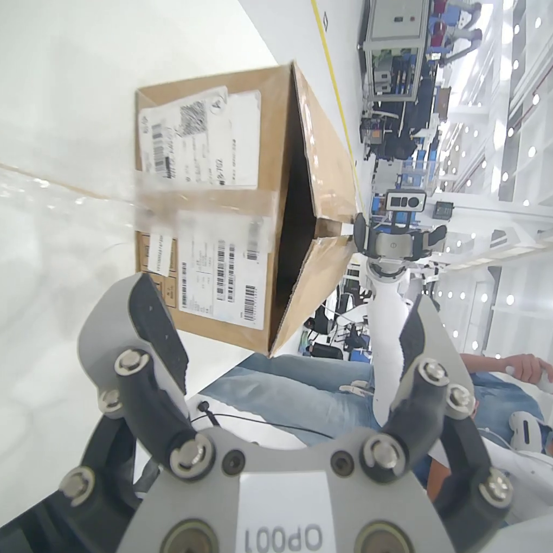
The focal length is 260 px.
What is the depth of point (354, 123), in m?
4.107
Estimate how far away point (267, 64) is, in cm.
44.2
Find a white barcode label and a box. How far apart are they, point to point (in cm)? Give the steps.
White barcode label: at (222, 251), depth: about 23.4 cm
Box: at (193, 281), depth: about 25.2 cm
Gap in the image plane: about 4.3 cm
Depth gap = 25.2 - 23.4 = 1.8 cm
Straight-line distance = sqrt(gap in the image plane^2 + depth gap^2) = sqrt(4.3^2 + 1.8^2) = 4.7 cm
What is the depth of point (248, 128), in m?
0.205
